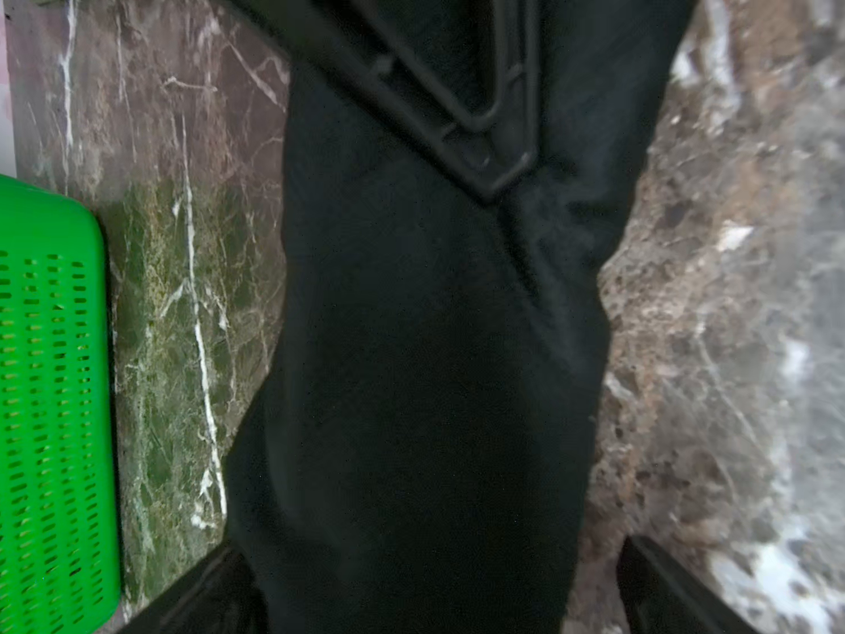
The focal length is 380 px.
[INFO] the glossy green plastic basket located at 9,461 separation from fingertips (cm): 29
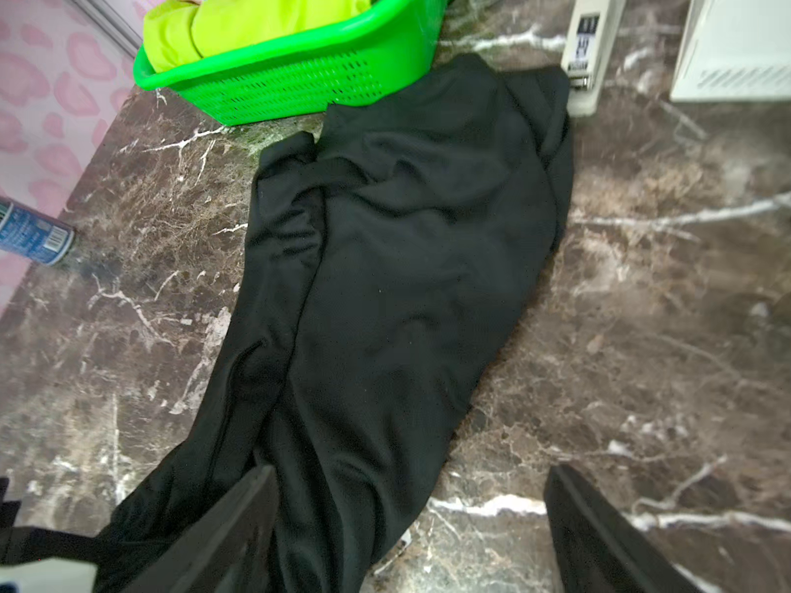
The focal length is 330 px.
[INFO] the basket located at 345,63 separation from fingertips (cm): 33
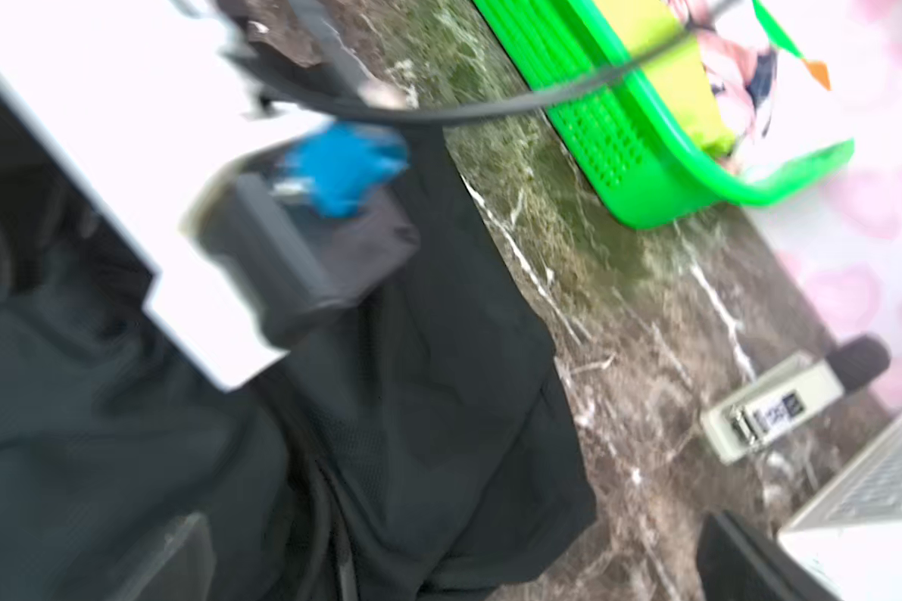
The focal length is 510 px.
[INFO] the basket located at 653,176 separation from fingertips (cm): 30
